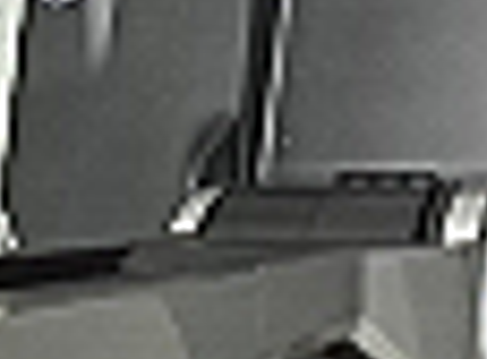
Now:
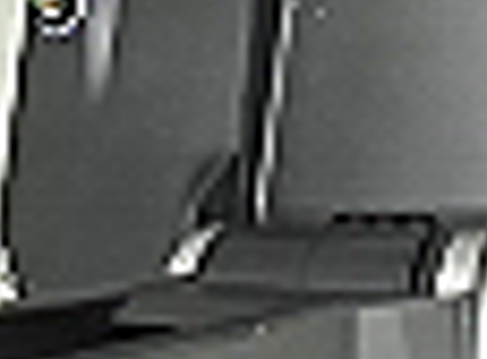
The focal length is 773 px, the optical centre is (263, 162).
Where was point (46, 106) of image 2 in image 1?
[47, 76]
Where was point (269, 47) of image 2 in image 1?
[269, 14]
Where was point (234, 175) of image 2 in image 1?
[235, 142]
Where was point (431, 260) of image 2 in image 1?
[432, 217]
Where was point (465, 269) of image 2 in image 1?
[472, 222]
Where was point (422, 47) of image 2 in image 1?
[425, 8]
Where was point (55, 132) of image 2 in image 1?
[55, 101]
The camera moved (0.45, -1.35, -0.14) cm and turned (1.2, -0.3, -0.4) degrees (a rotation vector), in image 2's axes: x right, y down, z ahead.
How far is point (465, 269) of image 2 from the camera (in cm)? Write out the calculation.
In image 1: (472, 222)
Lens distortion: small
Without the rotation = (472, 222) rotated by (-1.2, 0.3, 0.4) degrees = (476, 240)
Parallax in y = 240 − 269 = -29 px
Pixels from centre = 240 − 162 = 78 px
Depth = (focal length × move down − pixels from centre × move ahead) ÷ parallax = (773 × (-1.35) − 78 × (-0.14)) ÷ (-29) = (-1043.55 − (-10.92)) ÷ (-29) = -1032.63 ÷ (-29) = 35.6 cm
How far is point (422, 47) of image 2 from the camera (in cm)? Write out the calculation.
In image 1: (425, 8)
Lens distortion: small
Without the rotation = (425, 8) rotated by (-1.2, 0.3, 0.4) degrees = (430, 26)
Parallax in y = 26 − 47 = -21 px
Pixels from centre = 26 − 162 = -136 px
Depth = (focal length × move down − pixels from centre × move ahead) ÷ parallax = (773 × (-1.35) − (-136) × (-0.14)) ÷ (-21) = (-1043.55 − 19.04) ÷ (-21) = -1062.59 ÷ (-21) = 50.6 cm
